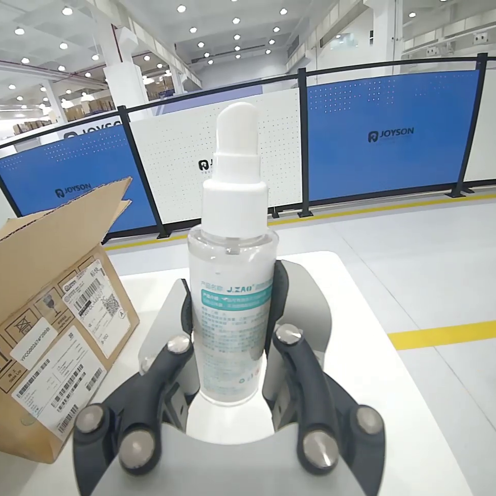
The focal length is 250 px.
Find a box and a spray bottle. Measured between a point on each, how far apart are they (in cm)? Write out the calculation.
Box: pixel (26, 325), depth ≈ 24.1 cm
Spray bottle: pixel (233, 246), depth ≈ 9.3 cm
Difference across the image ≈ 22.6 cm
Depth difference = 24.1 − 9.3 = 14.8 cm
Distance = √(difference across the image² + depth difference²) = √(22.6² + 14.8²) = 27.0 cm
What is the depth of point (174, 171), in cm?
232.0
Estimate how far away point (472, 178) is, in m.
2.36
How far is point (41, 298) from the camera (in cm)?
25.9
